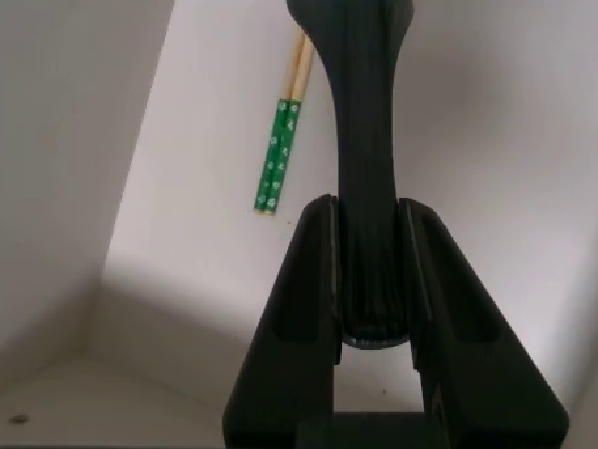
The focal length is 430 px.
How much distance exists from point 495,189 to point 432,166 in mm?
44

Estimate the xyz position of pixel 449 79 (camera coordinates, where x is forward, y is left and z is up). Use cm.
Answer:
(26.9, -9.8, 9.5)

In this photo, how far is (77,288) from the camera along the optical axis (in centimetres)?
31.7

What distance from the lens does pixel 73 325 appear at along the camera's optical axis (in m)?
0.328

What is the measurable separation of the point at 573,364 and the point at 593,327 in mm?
30

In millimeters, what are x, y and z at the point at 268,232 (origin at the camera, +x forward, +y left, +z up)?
(307, 21, -5)

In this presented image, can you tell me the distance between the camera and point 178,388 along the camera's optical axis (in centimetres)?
34.6

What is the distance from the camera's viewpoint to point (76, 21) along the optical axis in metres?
0.233

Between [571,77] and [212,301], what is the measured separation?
28.9cm

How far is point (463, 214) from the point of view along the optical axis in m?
0.278

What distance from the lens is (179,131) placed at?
0.309m

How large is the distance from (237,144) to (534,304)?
233 mm

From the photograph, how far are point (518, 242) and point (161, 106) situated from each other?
26.3cm

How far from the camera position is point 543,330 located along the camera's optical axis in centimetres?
28.2

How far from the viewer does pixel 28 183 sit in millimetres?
244

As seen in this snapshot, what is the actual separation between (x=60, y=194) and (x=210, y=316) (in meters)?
0.130

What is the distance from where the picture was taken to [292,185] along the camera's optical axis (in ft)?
0.975

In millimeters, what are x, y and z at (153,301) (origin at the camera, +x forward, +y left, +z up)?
(337, 110, -59)
